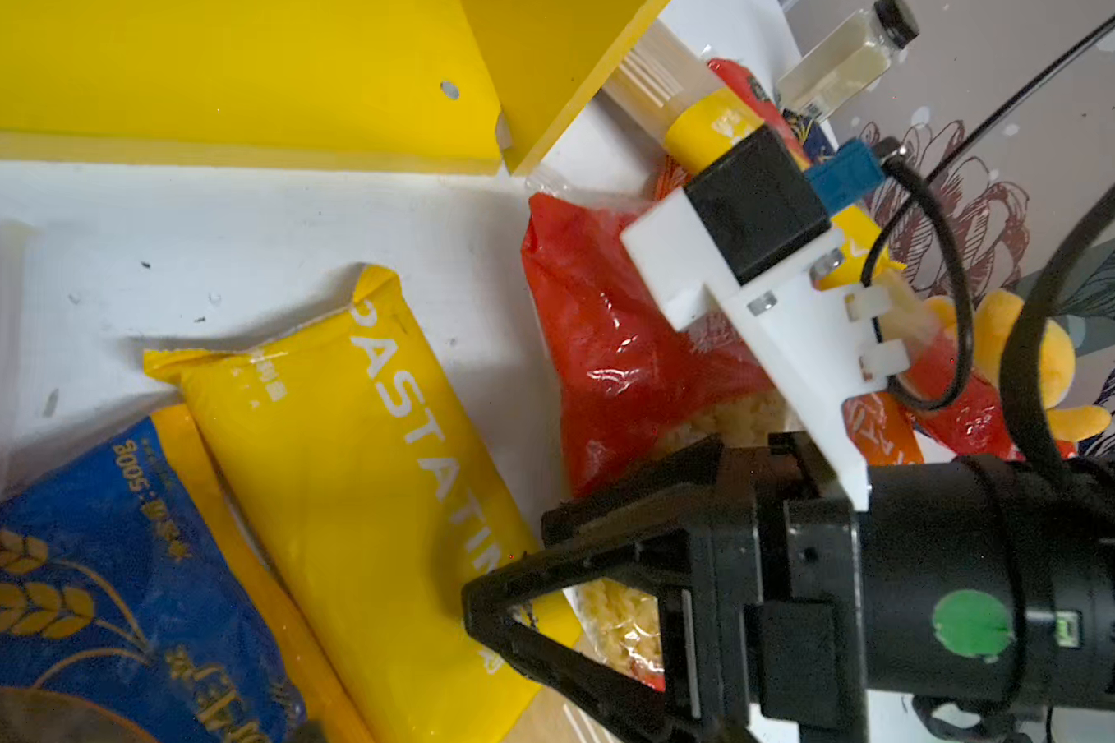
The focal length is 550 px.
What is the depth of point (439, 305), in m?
0.243
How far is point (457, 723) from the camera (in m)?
0.169
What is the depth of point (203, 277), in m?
0.192
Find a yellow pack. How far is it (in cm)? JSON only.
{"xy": [342, 436], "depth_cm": 17.8}
